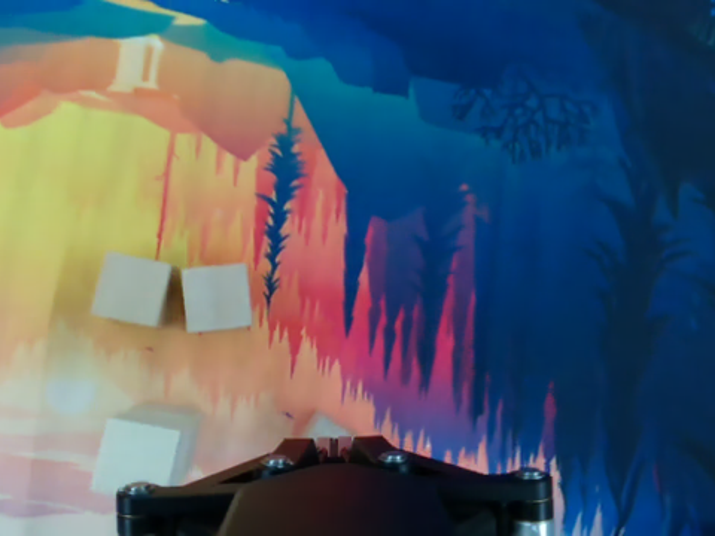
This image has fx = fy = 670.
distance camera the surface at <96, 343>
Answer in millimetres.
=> About 331 mm from the camera.
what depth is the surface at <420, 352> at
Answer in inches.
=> It's roughly 13.8 in from the lens.
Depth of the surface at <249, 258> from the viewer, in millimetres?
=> Roughly 345 mm.
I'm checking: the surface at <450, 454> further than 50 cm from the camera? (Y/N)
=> N
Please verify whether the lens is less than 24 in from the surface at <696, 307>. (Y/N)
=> Y
